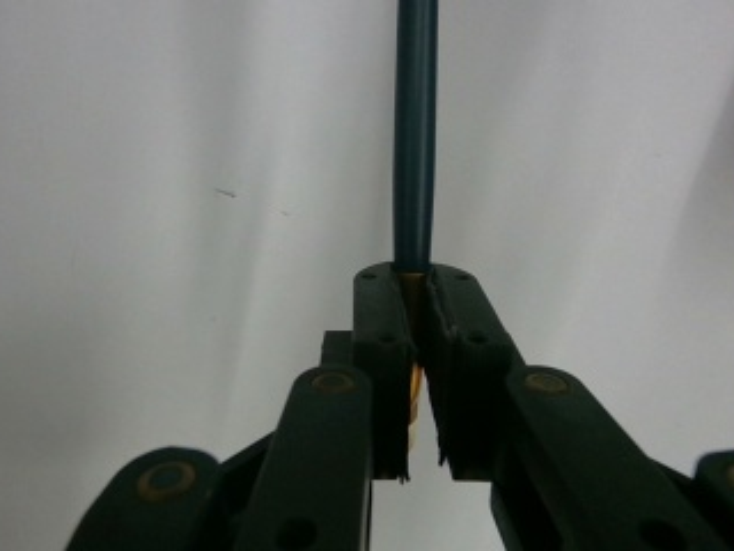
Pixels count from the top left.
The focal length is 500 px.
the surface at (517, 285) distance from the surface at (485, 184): 4.4 centimeters
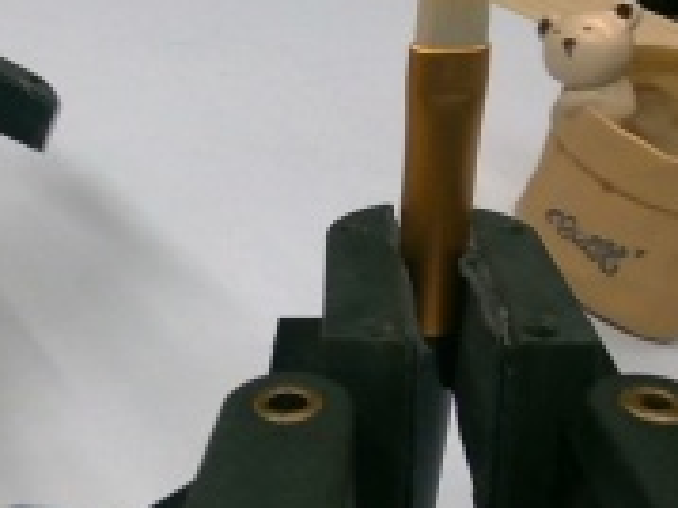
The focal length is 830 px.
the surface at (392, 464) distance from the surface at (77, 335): 23.9 centimeters
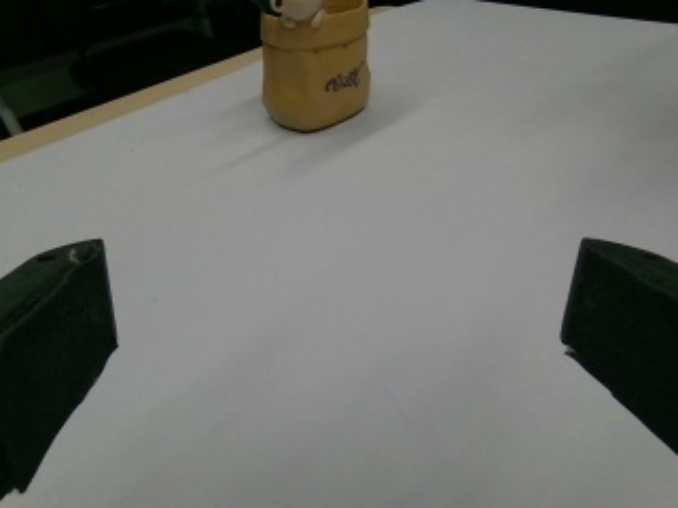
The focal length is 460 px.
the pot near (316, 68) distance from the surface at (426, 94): 11.3 centimeters
